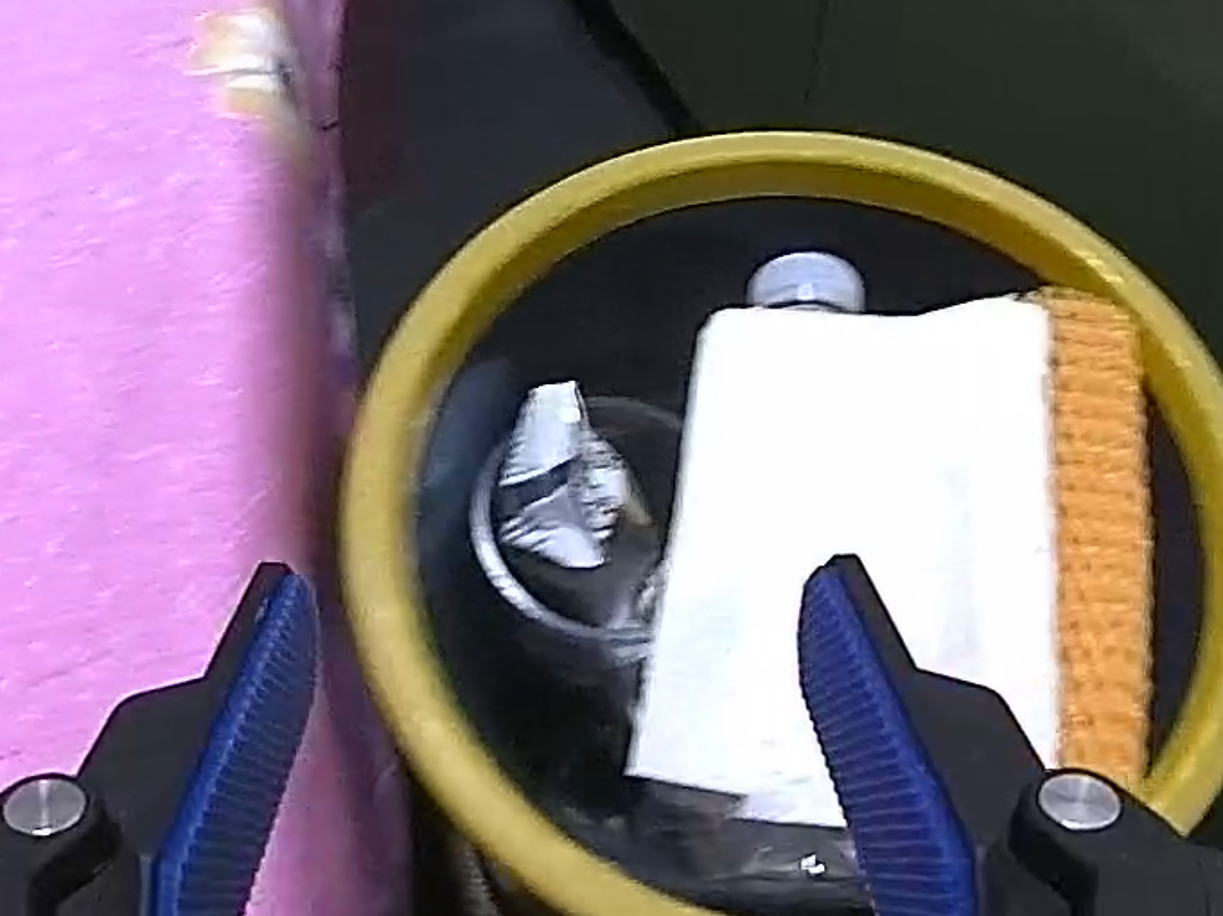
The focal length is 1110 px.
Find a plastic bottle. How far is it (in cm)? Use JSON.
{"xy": [807, 284], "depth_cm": 30.4}
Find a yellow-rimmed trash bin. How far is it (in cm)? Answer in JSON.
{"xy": [807, 173], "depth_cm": 31.5}
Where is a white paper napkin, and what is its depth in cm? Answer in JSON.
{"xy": [843, 523], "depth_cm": 24.1}
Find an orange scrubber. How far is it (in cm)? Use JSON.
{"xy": [1103, 523], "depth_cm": 23.4}
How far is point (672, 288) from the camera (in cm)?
33.0
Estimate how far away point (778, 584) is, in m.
0.234
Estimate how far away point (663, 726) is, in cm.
21.8
